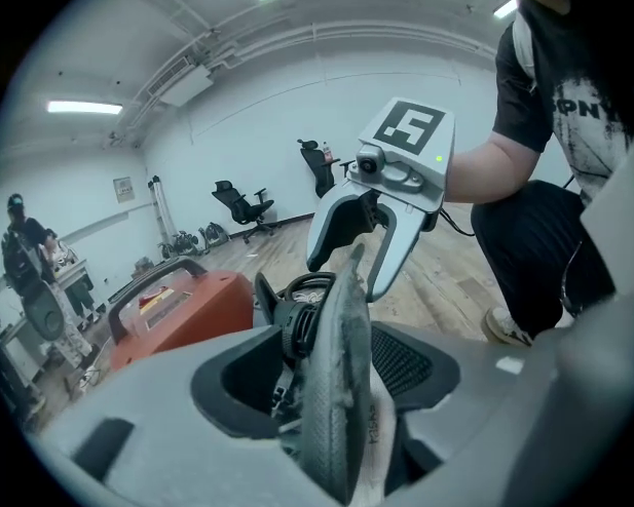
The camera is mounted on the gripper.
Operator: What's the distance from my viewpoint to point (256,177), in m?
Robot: Point (256,177) sits about 2.331 m away.
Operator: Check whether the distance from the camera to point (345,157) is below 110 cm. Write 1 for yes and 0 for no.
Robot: 0
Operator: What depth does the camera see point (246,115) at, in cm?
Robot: Looks like 189.1 cm.
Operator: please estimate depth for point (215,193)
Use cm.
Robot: About 208.9 cm from the camera.
